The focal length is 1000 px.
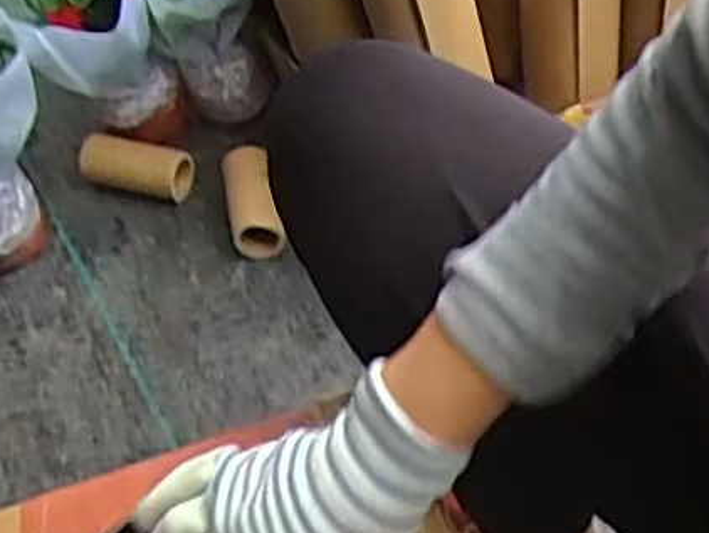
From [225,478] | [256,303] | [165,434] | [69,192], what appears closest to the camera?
[225,478]

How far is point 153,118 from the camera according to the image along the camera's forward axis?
1040 millimetres

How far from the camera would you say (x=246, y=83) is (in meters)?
1.050

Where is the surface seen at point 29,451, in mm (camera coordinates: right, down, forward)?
(-275, 157, 854)

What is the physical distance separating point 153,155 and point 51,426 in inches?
11.66

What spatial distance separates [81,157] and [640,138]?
767 mm

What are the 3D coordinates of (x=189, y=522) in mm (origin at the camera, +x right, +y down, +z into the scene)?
(-77, 120, 470)

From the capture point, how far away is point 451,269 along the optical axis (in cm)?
44.8

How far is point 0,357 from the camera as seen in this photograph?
3.005ft

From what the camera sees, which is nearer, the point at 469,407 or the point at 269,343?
the point at 469,407

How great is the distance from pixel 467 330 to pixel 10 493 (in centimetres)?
55.3

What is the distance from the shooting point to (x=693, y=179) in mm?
390

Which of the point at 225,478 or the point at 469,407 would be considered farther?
the point at 225,478

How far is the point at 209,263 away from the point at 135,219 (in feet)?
0.332

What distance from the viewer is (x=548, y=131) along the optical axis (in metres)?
0.533

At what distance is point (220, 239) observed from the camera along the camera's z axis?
98.7cm

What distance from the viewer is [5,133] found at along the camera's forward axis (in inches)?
34.91

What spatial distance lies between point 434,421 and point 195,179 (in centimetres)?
64.6

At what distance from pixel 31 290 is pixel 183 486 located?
0.540 m

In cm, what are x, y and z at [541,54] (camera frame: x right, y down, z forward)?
(20.0, -22.5, 105.7)

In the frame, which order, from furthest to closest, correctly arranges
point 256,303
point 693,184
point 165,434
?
point 256,303, point 165,434, point 693,184

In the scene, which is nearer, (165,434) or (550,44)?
(165,434)

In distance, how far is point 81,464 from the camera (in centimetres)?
84.1
